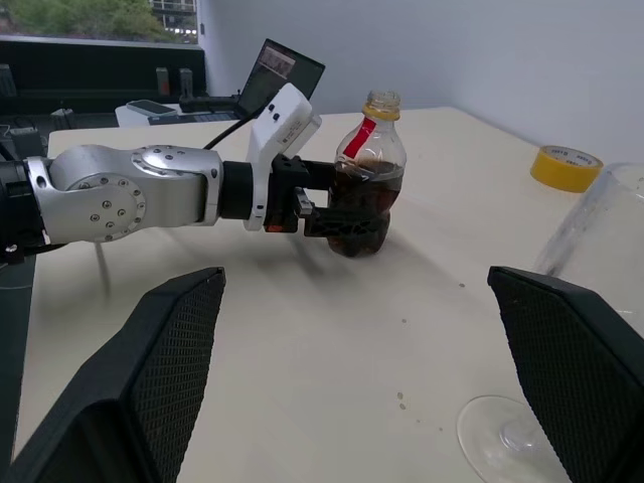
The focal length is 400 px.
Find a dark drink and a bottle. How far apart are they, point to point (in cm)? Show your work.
Dark drink: pixel (367, 186), depth ≈ 33.6 cm
Bottle: pixel (369, 156), depth ≈ 32.9 cm
Offset across the image ≈ 2.4 cm
Depth offset = 33.6 − 32.9 = 0.7 cm
Distance = √(offset across the image² + depth offset²) = √(2.4² + 0.7²) = 2.5 cm
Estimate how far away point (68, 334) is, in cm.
27.6
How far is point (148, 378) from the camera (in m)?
0.062
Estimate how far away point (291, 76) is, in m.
0.914
